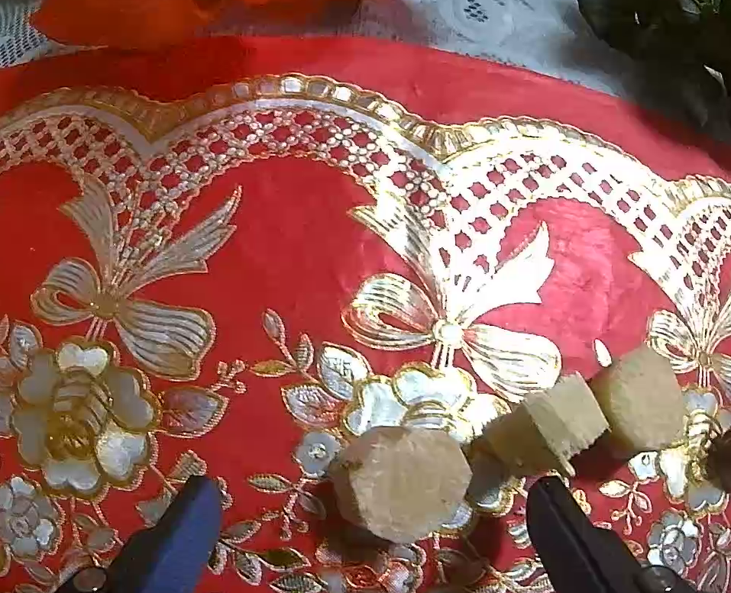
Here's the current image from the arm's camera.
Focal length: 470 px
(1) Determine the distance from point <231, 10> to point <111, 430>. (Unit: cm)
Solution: 19.2
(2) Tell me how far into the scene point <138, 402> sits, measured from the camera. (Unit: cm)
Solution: 12.2
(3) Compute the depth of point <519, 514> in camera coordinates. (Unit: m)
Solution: 0.120
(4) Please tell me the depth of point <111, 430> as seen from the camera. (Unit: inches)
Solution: 4.6
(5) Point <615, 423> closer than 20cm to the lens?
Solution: Yes.
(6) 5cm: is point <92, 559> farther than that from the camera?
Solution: Yes.
